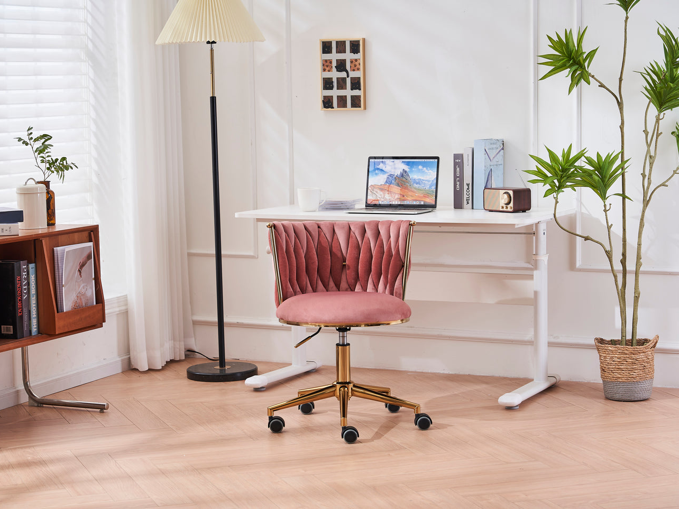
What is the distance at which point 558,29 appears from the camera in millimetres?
3563

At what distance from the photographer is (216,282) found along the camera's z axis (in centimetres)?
398

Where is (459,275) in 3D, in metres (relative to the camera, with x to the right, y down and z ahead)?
(0.54, 0.09, 3.62)

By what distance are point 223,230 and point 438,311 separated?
1225mm

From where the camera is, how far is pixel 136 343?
3989 millimetres

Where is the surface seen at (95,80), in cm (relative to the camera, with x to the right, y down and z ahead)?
(-120, -86, 393)

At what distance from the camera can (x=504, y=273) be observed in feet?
11.6

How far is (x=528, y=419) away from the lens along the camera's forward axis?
10.3ft

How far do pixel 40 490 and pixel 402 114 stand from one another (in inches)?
91.2

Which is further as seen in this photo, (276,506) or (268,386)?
(268,386)

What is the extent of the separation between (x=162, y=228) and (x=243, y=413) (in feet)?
3.95

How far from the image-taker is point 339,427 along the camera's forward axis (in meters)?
3.07

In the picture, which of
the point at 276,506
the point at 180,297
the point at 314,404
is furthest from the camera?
the point at 180,297

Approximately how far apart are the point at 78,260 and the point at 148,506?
1.20 metres

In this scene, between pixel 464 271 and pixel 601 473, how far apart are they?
132cm

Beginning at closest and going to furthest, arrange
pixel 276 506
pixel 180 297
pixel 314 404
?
pixel 276 506 < pixel 314 404 < pixel 180 297

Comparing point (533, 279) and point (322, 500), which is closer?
point (322, 500)

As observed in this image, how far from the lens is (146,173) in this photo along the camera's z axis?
392cm

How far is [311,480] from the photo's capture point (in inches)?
101

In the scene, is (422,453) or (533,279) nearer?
(422,453)

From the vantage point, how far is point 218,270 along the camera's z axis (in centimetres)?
383

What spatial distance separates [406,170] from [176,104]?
1299 mm

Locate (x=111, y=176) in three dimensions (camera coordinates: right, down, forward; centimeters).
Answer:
(-115, -39, 403)
